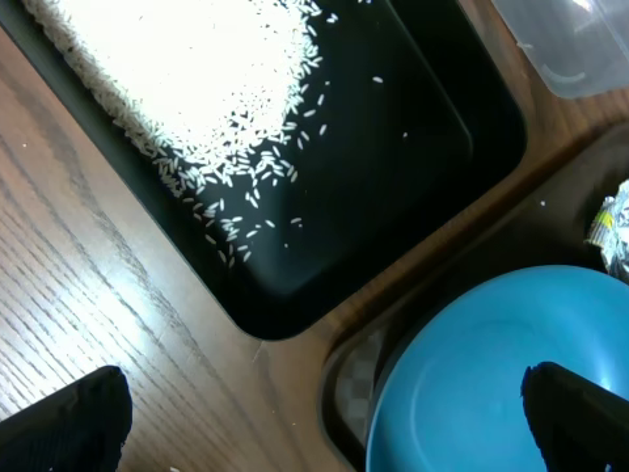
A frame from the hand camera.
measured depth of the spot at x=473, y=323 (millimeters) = 266
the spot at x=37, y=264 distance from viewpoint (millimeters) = 230
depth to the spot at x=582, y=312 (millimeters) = 264
